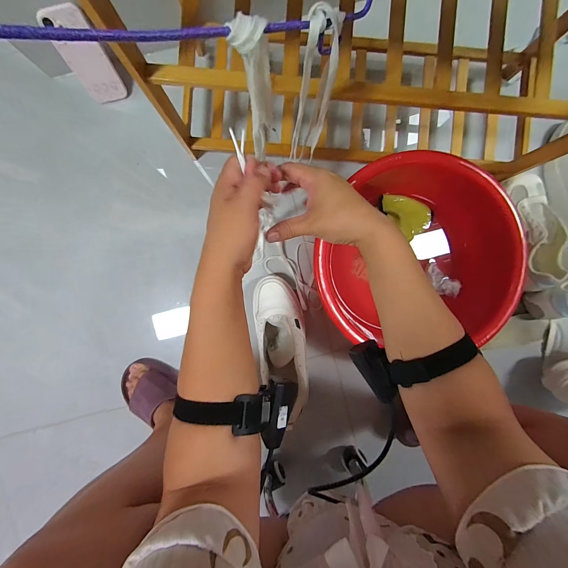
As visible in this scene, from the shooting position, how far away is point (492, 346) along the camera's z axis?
65.2 centimetres

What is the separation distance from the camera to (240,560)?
20.3cm

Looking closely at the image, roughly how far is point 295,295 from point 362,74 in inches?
18.84

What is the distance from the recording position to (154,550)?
0.19m

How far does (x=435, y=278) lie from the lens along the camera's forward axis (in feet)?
2.03

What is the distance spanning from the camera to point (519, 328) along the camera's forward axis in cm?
65.9

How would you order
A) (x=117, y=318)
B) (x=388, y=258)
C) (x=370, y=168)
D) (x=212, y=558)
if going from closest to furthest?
1. (x=212, y=558)
2. (x=388, y=258)
3. (x=370, y=168)
4. (x=117, y=318)

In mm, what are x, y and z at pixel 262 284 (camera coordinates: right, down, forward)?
(-45, 1, 583)

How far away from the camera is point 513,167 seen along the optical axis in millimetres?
568

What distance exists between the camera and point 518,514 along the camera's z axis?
184mm

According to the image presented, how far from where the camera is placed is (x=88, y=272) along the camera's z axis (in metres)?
0.62

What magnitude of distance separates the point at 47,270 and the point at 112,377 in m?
0.28

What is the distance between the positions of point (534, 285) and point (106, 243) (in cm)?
91.9

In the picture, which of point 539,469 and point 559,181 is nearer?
point 539,469

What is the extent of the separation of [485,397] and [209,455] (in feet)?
0.82

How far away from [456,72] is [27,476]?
1.30 m

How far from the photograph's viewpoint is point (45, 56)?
572mm

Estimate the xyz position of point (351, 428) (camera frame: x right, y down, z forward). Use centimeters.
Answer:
(15.8, 33.9, 65.8)

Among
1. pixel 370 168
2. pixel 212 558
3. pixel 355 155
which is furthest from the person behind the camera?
pixel 355 155

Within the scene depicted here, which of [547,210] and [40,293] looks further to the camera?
[40,293]

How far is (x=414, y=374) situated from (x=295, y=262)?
387 mm

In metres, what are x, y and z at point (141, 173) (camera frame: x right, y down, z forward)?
(-0.321, -0.249, 0.632)

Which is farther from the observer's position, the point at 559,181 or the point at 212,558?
the point at 559,181
